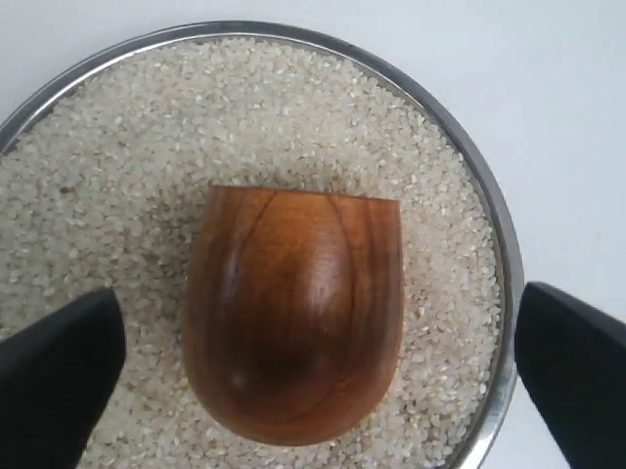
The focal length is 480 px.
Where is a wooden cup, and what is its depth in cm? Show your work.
Pixel: (294, 313)
Edges: (282, 444), (305, 191)
Span in pixels = √((305 − 282)² + (444 − 191)²) = 254 px
Physical span ≈ 7.3 cm
Depth = focal length × physical span ÷ span in pixels = 480 × 7.3 ÷ 254 = 13.8 cm
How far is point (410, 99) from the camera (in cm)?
22.3
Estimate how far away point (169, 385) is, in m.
0.178
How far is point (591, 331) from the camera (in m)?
0.084
